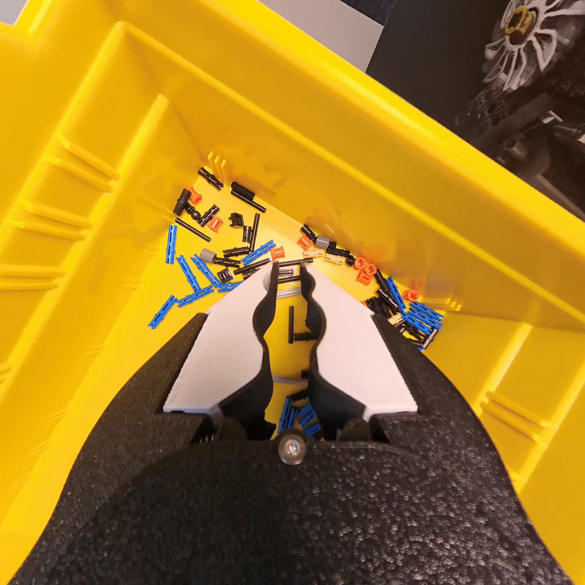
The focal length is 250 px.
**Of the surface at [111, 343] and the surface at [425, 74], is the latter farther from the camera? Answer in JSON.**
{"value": false}

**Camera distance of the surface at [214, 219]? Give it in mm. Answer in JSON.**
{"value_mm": 148}

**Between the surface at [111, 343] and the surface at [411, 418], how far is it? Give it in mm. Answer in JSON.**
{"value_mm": 171}

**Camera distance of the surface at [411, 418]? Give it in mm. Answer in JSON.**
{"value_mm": 62}

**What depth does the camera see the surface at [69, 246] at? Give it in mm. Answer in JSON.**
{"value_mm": 101}

